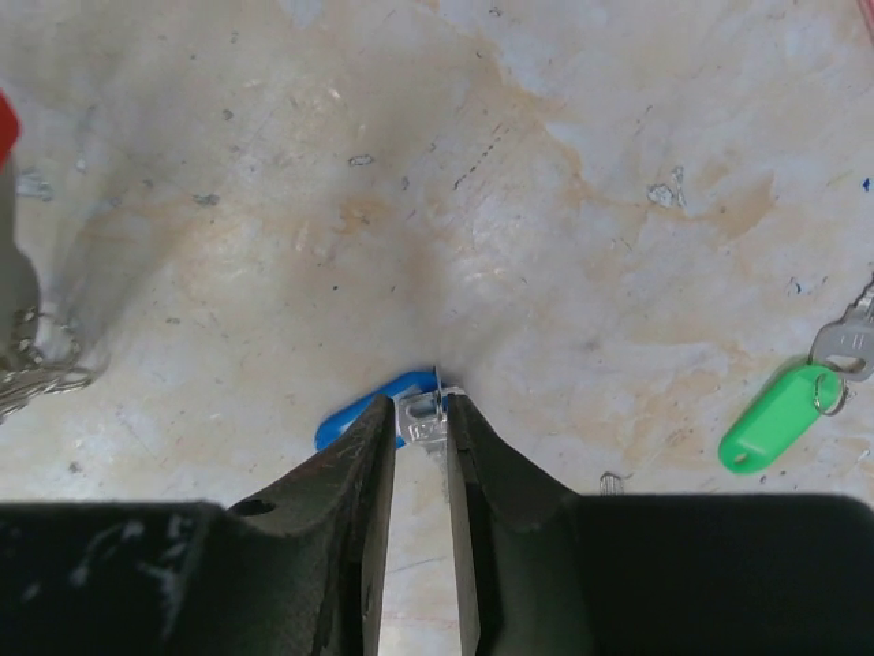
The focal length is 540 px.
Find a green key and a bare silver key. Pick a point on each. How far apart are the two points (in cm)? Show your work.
Green key: at (809, 392), depth ~ 18.0 cm
Bare silver key: at (848, 338), depth ~ 17.8 cm
Offset across the image ~ 2.2 cm
Depth offset = 18.0 - 17.8 = 0.2 cm
Total distance = sqrt(offset across the image**2 + depth offset**2) = sqrt(2.2**2 + 0.2**2) = 2.2 cm
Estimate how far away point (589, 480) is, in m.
0.193
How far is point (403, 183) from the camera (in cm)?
14.5
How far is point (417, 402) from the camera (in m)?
0.169
